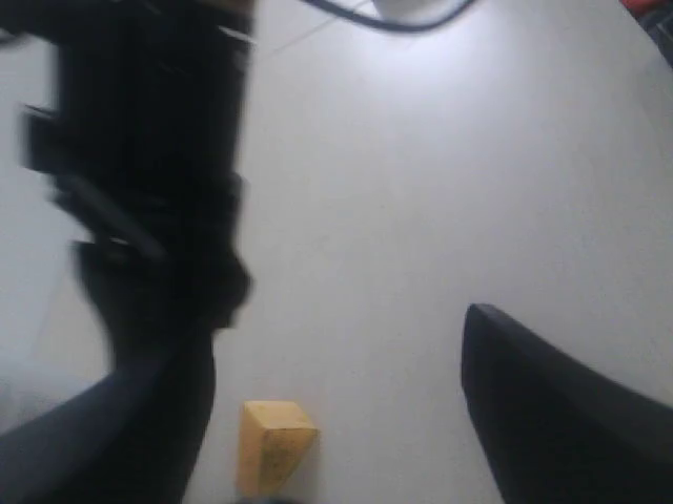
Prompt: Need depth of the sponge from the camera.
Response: Roughly 343 millimetres.

